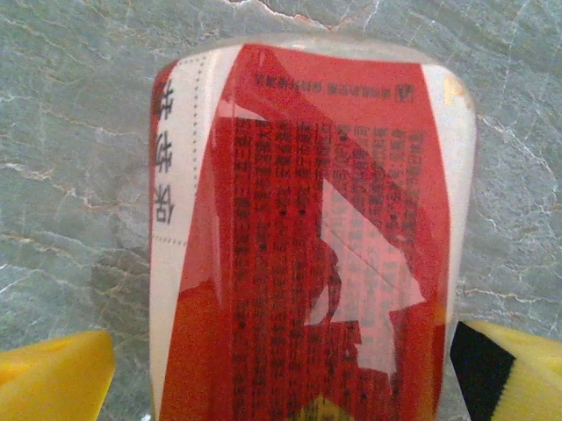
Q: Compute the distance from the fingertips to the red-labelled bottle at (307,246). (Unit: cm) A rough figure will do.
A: 5 cm
